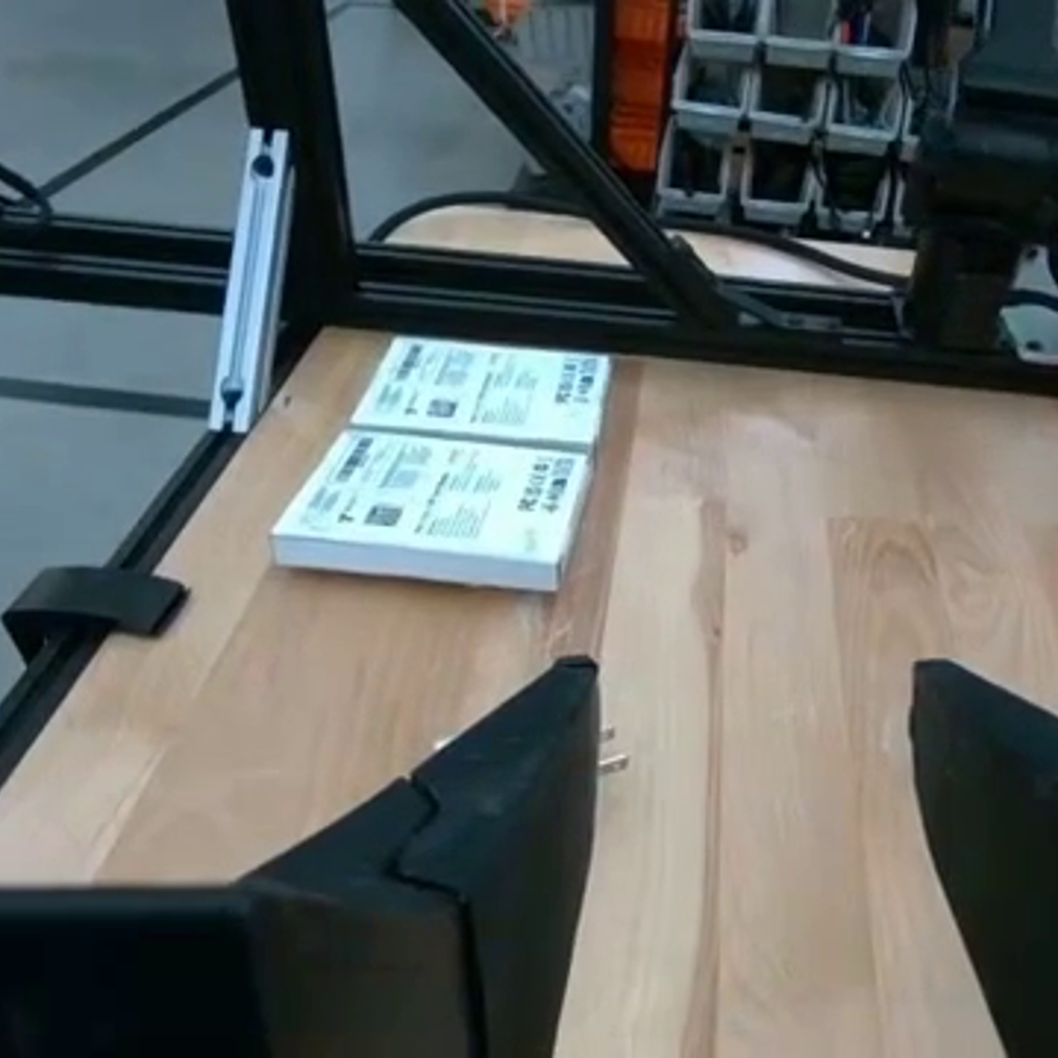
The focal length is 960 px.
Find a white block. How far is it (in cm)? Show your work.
Position in the image: (430, 509)
Endpoints: (298, 495), (576, 523)
Size in pixels = sqrt((576 - 298)**2 + (523 - 495)**2) = 279 px
Actual size ~ 11.5 cm
Depth = focal length * actual size / size in pixels = 960 * 11.5 / 279 = 39.6 cm
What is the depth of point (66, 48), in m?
3.52
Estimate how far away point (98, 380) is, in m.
1.93
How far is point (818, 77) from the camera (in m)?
1.92
